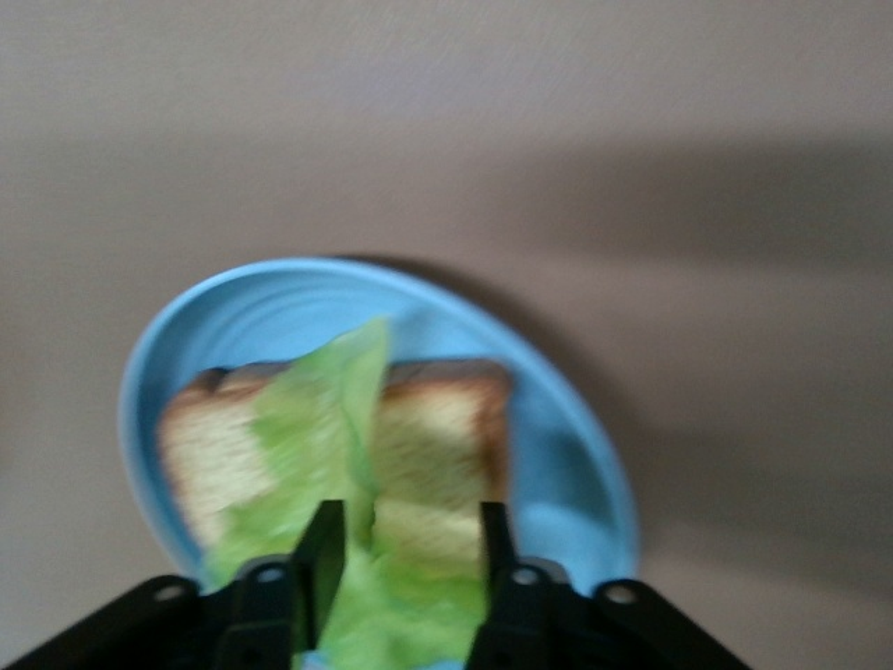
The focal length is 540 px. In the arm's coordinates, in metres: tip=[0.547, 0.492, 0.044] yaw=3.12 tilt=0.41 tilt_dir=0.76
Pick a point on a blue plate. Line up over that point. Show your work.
Blue plate: at (271, 310)
Going straight down, the gripper lands at: (435, 492)
Gap right in the image ≈ -0.069 m
Gap up in the image ≈ 0.052 m
Image right, in the arm's axes = (cos(yaw), sin(yaw)) = (cos(3.12), sin(3.12)) = (-1.000, 0.022)
Image up, in the arm's axes = (-sin(yaw), cos(yaw)) = (-0.022, -1.000)
Move = gap right × image right + gap up × image up = -0.069 × (-1.000, 0.022) + 0.052 × (-0.022, -1.000) = (0.068, -0.054) m
Goal = tip + move = (0.547, 0.492) + (0.068, -0.054) = (0.615, 0.438) m
Distance to move = √(0.068² + (-0.054)²) = 0.087 m
Lined up before the move (within 0.02 m)? 0.087 ≥ 0.02, so no
